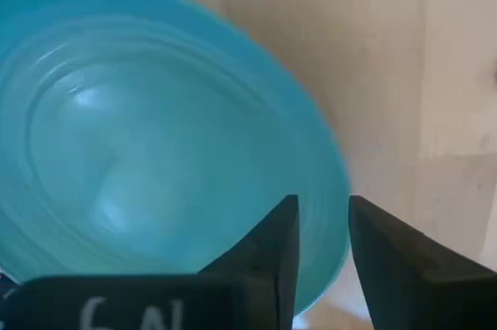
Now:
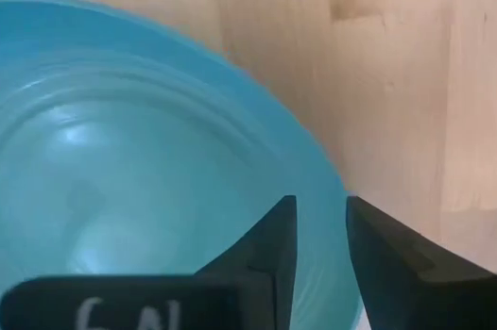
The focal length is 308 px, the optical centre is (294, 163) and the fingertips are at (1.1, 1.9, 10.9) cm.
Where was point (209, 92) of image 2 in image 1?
[210, 48]
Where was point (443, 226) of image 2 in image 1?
[420, 172]
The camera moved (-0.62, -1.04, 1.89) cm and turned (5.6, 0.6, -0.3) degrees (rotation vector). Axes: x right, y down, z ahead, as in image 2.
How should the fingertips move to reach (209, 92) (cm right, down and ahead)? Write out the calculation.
In image 1: (210, 48)
Lens distortion: small
Without the rotation = (210, 48) rotated by (-5.6, -0.6, 0.3) degrees = (210, 80)
Parallax in y = 80 − 92 = -12 px
Pixels from centre = 80 − 163 = -83 px
Depth = (focal length × move down − pixels from centre × move ahead) ÷ parallax = (308 × (-1.04) − (-83) × 1.89) ÷ (-12) = (-320.32 − (-156.87)) ÷ (-12) = -163.45 ÷ (-12) = 13.6 cm
Right of the camera = (x − centre x) × depth ÷ focal length = (209 − 294) × 13.6 ÷ 308 = -3.8 cm
Down from the camera = (y − centre y) × depth ÷ focal length = (92 − 163) × 13.6 ÷ 308 = -3.1 cm
Offset = (right, down, depth) − fingertips = (-3.8, -3.1, 13.6) − (1.1, 1.9, 10.9) = (-4.9, -5.0, 2.7) cm
Would closing now pinch that exact spot? no
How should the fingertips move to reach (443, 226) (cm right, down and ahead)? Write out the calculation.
In image 1: (420, 172)
Lens distortion: small
Without the rotation = (420, 172) rotated by (-5.6, -0.6, 0.3) degrees = (417, 203)
Parallax in x = 417 − 443 = -26 px
Pixels from centre = 417 − 294 = 123 px
Depth = (focal length × move right − pixels from centre × move ahead) ÷ parallax = (308 × (-0.62) − 123 × 1.89) ÷ (-26) = (-190.96 − 232.47) ÷ (-26) = -423.43 ÷ (-26) = 16.3 cm
Right of the camera = (x − centre x) × depth ÷ focal length = (443 − 294) × 16.3 ÷ 308 = 7.9 cm
Down from the camera = (y − centre y) × depth ÷ focal length = (226 − 163) × 16.3 ÷ 308 = 3.3 cm
Offset = (right, down, depth) − fingertips = (7.9, 3.3, 16.3) − (1.1, 1.9, 10.9) = (6.8, 1.4, 5.4) cm
Would closing now pinch that exact spot? no
